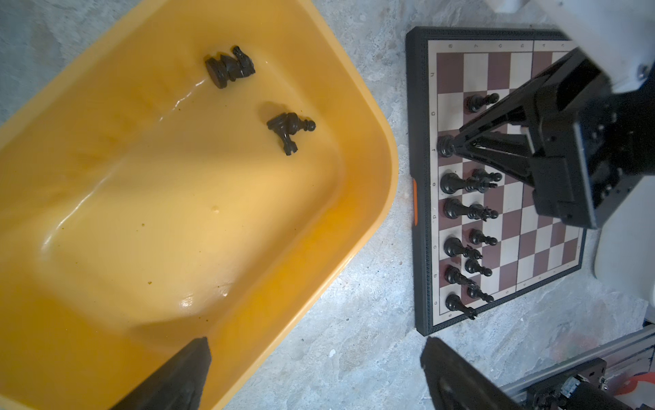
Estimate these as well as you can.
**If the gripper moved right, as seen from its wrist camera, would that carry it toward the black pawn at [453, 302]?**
yes

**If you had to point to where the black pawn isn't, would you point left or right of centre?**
left

